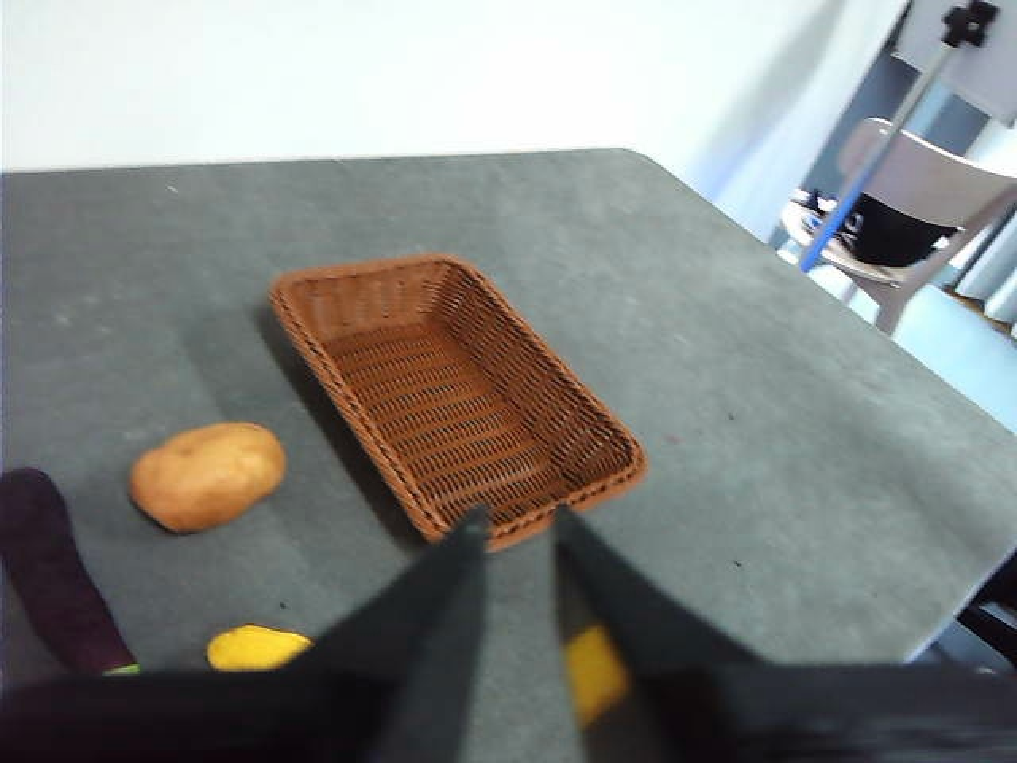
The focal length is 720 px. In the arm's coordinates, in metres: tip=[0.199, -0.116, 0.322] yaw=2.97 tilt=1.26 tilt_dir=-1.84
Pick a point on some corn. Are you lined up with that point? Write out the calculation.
Corn: pixel (253, 647)
Where the gripper would land if it went straight down: below the image
Error right in the image ≈ -0.069 m
Error up in the image ≈ 0.127 m
Image right, in the arm's axes = (cos(yaw), sin(yaw)) = (cos(2.97), sin(2.97)) = (-0.985, 0.171)
Image up, in the arm's axes = (-sin(yaw), cos(yaw)) = (-0.171, -0.985)
Move = error right * image right + error up * image up = -0.069 * (-0.985, 0.171) + 0.127 * (-0.171, -0.985) = (0.046, -0.137) m
Goal = tip + move = (0.199, -0.116) + (0.046, -0.137) = (0.245, -0.253) m
Distance to move = sqrt(0.046^2 + (-0.137)^2) = 0.145 m
Lined up (within 0.02 m)? 0.145 >= 0.02, so no
